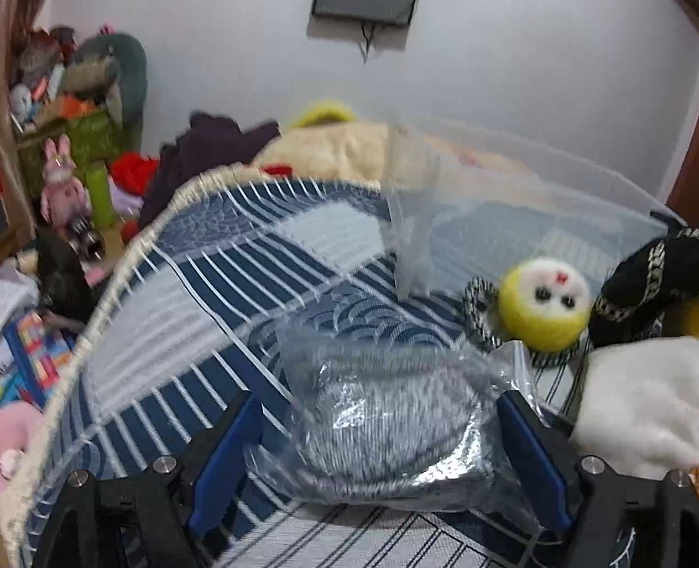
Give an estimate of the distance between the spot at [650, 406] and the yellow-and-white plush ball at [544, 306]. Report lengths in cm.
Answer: 7.4
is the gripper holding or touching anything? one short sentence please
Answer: its jaws are on either side of a clear plastic bag with something grey inside, and seem to be gripping it.
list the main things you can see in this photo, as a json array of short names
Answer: ["robot gripper", "clear plastic bag with grey contents", "clear plastic bin", "yellow and white ball with a face", "black item with a chain-like pattern", "white soft item", "blue and white patterned cloth", "pink bunny toy", "pile of clothes or fabric", "dark box on the wall"]
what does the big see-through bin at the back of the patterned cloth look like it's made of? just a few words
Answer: clear plastic
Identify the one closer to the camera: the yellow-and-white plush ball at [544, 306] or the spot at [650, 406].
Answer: spot at [650, 406]
